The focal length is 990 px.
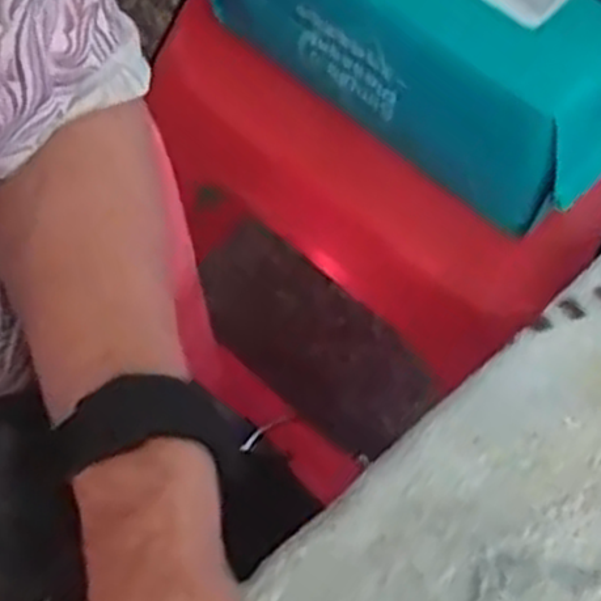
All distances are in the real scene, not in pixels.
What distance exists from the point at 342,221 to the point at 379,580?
203mm

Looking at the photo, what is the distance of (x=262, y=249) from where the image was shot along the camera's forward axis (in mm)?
1060

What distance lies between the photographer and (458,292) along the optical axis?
49.1 centimetres

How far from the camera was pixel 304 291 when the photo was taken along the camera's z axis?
1.04 meters

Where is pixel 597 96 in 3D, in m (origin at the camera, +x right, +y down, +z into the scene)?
(0.132, -0.091, 0.426)

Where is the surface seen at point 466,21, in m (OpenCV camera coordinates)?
(0.075, -0.126, 0.437)

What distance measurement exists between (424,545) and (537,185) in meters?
0.18

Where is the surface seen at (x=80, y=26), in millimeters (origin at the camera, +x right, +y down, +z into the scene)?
(-80, -101, 362)

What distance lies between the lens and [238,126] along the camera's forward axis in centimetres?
52.8

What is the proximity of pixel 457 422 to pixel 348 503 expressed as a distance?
0.183 feet

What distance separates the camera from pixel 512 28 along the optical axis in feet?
1.42

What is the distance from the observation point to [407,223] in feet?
1.64

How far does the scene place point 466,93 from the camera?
0.44 metres

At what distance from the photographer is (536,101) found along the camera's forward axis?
16.18 inches

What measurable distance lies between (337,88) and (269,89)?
47 millimetres

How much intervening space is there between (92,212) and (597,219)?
0.27 meters

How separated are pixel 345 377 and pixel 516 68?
25.46 inches

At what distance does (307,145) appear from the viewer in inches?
20.31
